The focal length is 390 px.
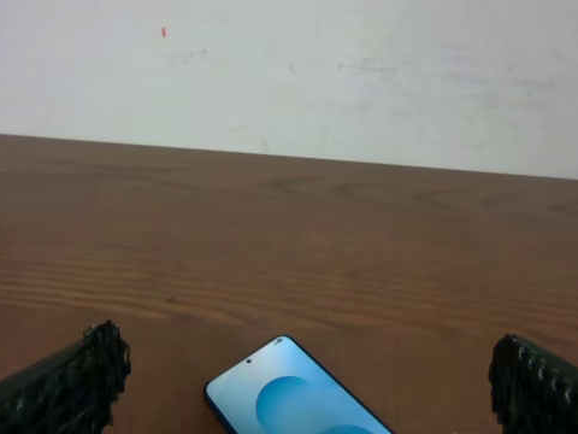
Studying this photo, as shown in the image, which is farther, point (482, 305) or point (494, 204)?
point (494, 204)

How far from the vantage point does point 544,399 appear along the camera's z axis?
0.245ft

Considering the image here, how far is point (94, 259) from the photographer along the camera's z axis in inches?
14.99

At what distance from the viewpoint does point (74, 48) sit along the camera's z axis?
55.2 centimetres

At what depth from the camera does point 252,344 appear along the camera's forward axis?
30.4 centimetres

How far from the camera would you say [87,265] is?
373 millimetres

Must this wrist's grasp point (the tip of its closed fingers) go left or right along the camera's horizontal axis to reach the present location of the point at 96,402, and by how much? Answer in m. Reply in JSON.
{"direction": "left", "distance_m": 0.047}

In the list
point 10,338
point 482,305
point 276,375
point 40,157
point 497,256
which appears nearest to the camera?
point 276,375

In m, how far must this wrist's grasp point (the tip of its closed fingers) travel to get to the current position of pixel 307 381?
0.19

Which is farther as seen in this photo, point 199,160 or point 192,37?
point 199,160

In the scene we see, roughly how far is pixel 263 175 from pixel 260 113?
10.1cm

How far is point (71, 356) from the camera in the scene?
8.2 cm

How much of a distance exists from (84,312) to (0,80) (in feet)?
1.48

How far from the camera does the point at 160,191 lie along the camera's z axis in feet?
1.64

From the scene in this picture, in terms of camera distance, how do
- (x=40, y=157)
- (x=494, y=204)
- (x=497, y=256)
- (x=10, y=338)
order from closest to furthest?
(x=10, y=338), (x=497, y=256), (x=494, y=204), (x=40, y=157)

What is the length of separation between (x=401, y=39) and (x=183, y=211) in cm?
36.8

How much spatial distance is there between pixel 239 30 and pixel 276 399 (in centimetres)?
46.4

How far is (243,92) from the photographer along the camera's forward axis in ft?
1.87

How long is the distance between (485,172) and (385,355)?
1.410ft

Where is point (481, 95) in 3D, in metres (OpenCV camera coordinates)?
(0.281, -0.177, 0.557)

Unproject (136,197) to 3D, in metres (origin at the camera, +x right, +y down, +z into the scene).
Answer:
(-0.185, -0.024, 0.486)

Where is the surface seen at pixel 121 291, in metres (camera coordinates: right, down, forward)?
(-0.145, 0.064, 0.346)

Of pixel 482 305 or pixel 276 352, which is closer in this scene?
pixel 276 352

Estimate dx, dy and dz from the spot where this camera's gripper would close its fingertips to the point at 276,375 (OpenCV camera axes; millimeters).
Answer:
(-13, 75, 174)

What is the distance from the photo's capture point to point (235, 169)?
568 millimetres

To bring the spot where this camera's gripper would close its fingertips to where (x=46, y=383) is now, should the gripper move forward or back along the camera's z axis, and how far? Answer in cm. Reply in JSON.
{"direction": "back", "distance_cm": 2.2}

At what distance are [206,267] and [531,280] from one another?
327 millimetres
